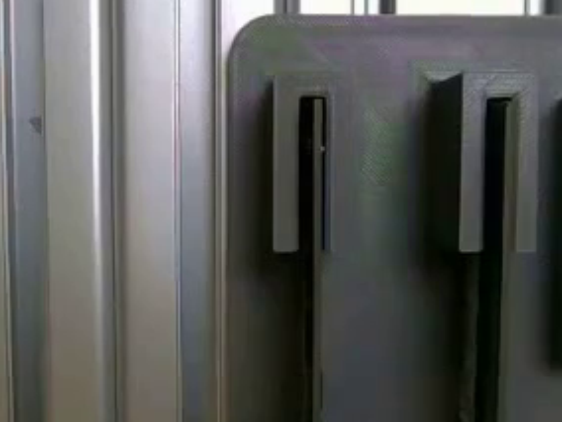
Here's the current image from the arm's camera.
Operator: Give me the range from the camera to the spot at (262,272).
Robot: 17.7 cm
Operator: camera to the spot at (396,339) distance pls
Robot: 17.6 cm
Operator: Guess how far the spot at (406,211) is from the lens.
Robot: 17.4 cm
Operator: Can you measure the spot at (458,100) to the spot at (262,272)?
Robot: 5.7 cm
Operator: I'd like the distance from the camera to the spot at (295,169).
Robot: 15.3 cm
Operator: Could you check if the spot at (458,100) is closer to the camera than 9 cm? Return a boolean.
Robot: false
